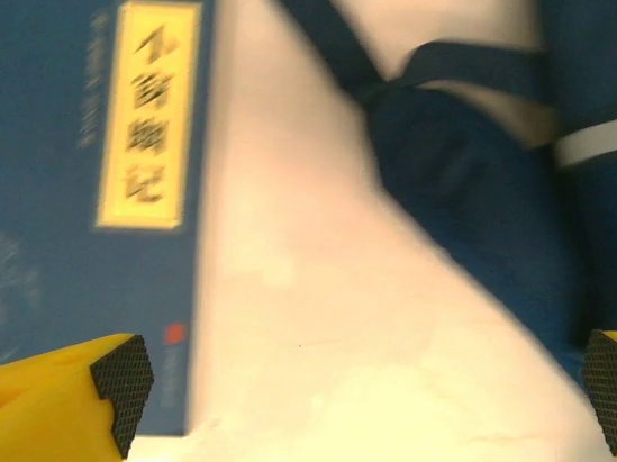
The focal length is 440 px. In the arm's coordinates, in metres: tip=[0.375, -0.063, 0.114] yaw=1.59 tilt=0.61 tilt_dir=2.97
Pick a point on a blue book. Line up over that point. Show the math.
Blue book: at (102, 181)
Going straight down, the gripper lands at: (338, 307)
Gap right in the image ≈ -0.095 m
Gap up in the image ≈ 0.051 m
Image right, in the arm's axes = (cos(yaw), sin(yaw)) = (cos(1.59), sin(1.59)) = (-0.019, 1.000)
Image up, in the arm's axes = (-sin(yaw), cos(yaw)) = (-1.000, -0.019)
Move = gap right * image right + gap up * image up = -0.095 * (-0.019, 1.000) + 0.051 * (-1.000, -0.019) = (-0.049, -0.096) m
Goal = tip + move = (0.375, -0.063) + (-0.049, -0.096) = (0.326, -0.159) m
Length of the move = sqrt((-0.049)^2 + (-0.096)^2) = 0.108 m
Already lined up (within 0.02 m)? 0.108 >= 0.02, so no
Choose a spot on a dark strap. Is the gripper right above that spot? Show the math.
Dark strap: at (327, 47)
Going straight down, the gripper lands at: (338, 307)
Gap right in the image ≈ -0.006 m
Gap up in the image ≈ 0.112 m
Image right, in the arm's axes = (cos(yaw), sin(yaw)) = (cos(1.59), sin(1.59)) = (-0.019, 1.000)
Image up, in the arm's axes = (-sin(yaw), cos(yaw)) = (-1.000, -0.019)
Move = gap right * image right + gap up * image up = -0.006 * (-0.019, 1.000) + 0.112 * (-1.000, -0.019) = (-0.112, -0.008) m
Goal = tip + move = (0.375, -0.063) + (-0.112, -0.008) = (0.263, -0.071) m
Length of the move = sqrt((-0.112)^2 + (-0.008)^2) = 0.112 m
Lined up (within 0.02 m)? 0.112 >= 0.02, so no
